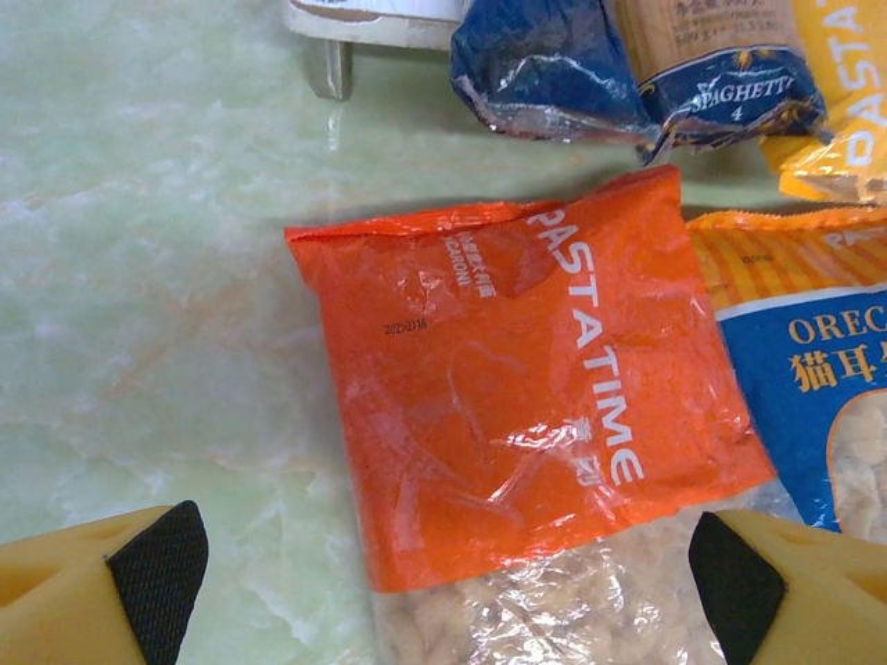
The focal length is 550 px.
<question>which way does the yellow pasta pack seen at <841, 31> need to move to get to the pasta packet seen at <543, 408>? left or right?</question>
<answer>Left</answer>
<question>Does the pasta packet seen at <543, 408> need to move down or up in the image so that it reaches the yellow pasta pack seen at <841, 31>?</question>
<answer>Up</answer>
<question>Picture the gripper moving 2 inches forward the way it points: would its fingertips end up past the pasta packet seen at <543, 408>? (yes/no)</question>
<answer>No</answer>
